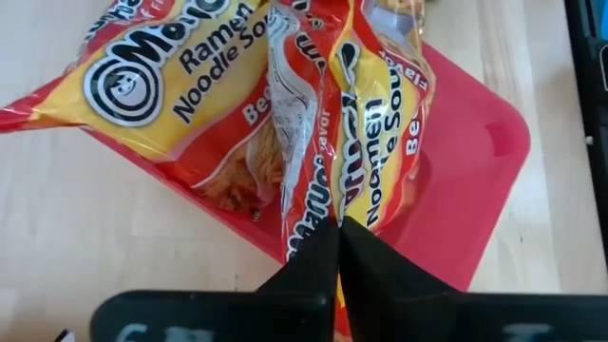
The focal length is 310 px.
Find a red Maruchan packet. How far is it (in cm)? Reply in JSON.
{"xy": [351, 77], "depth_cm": 9.4}
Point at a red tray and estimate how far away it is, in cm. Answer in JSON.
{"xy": [476, 143], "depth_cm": 22.6}
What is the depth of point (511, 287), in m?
0.209
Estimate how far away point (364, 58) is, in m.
0.096
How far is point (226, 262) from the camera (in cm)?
17.7
